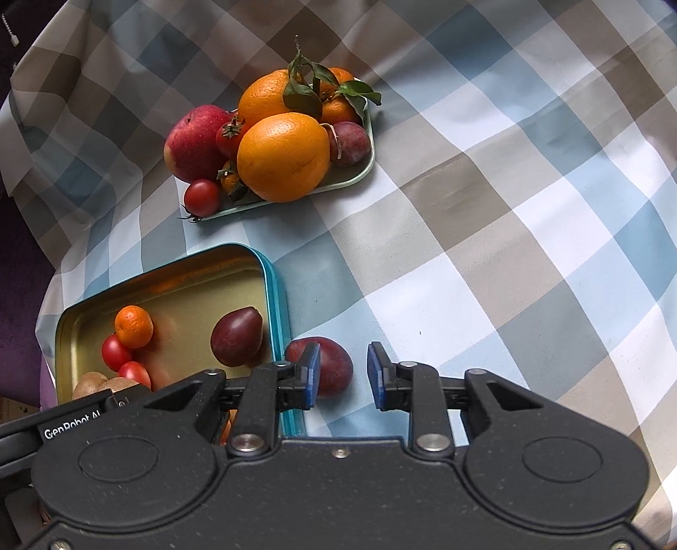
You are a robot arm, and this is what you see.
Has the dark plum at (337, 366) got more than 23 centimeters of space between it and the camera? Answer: No
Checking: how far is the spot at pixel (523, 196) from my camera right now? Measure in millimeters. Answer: 193 millimeters
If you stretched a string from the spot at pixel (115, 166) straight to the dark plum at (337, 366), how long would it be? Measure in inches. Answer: 16 inches
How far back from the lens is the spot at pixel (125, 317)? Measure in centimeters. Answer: 21 centimeters
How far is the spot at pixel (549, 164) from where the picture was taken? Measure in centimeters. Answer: 19 centimeters
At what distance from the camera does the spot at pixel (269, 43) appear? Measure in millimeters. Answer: 258 millimeters
